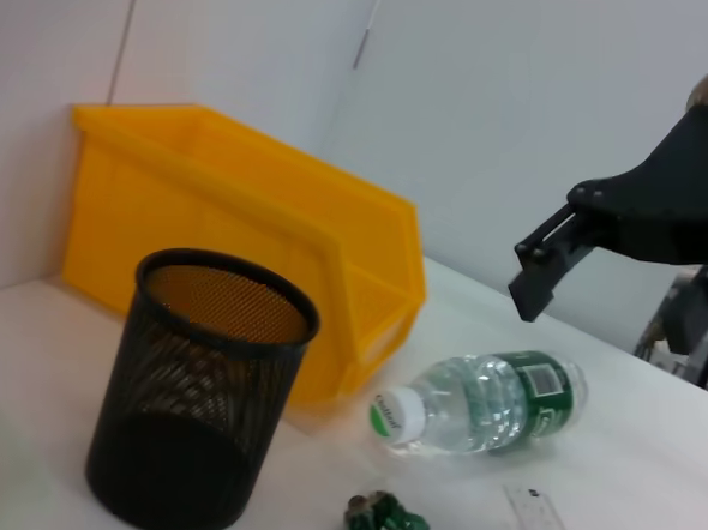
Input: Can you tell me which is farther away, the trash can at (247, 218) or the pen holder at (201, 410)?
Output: The trash can.
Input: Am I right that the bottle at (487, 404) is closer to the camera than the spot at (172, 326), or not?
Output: No.
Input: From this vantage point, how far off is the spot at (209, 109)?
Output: 55.1 centimetres.
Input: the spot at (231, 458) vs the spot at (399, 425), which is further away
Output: The spot at (399, 425).
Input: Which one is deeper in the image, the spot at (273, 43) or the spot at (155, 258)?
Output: The spot at (273, 43).
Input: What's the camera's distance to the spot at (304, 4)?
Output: 64.4 centimetres.
